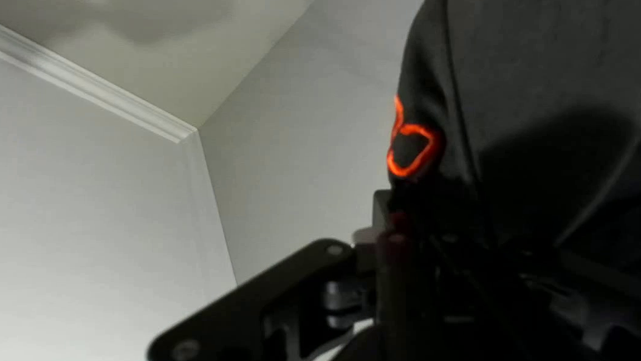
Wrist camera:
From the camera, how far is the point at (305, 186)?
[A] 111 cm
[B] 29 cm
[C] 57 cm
[A] 111 cm
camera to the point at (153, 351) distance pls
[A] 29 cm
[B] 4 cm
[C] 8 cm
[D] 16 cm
[C] 8 cm
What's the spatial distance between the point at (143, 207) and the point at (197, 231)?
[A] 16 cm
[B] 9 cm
[A] 16 cm
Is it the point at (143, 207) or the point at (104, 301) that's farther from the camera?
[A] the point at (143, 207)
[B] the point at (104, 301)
[A] the point at (143, 207)
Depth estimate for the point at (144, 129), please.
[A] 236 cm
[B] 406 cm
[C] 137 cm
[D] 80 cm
[C] 137 cm
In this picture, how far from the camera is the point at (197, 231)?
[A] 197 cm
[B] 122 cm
[B] 122 cm
